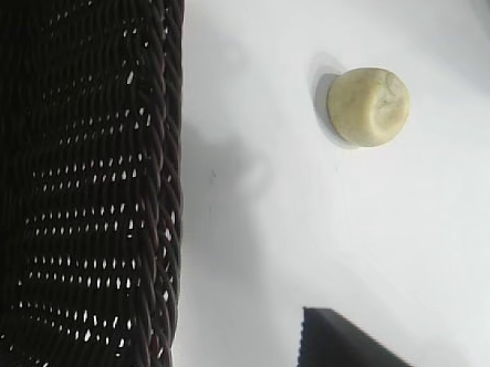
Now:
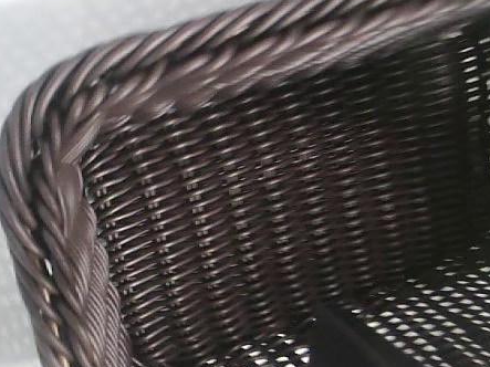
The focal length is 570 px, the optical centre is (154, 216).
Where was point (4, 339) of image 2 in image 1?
out of view
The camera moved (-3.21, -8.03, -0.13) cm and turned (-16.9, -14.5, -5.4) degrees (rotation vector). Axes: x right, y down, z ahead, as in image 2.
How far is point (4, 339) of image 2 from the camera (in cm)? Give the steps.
In image 1: out of view, so can't triangulate
Estimated depth ≈ 27.9 cm
